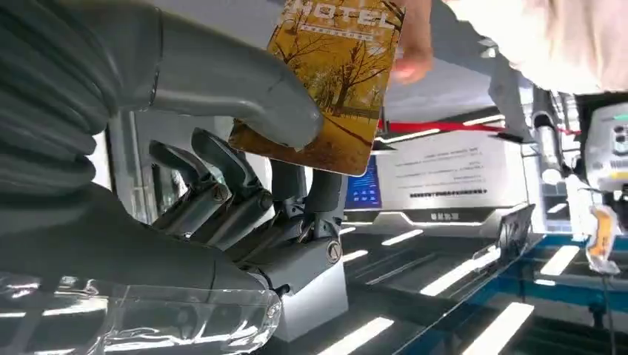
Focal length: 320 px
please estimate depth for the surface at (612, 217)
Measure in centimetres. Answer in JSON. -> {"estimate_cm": 130.2}
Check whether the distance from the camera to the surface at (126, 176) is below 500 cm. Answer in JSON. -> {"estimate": true}
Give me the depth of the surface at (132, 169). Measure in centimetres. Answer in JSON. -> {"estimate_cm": 288.1}
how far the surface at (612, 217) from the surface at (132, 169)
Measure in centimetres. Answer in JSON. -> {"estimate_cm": 328.6}
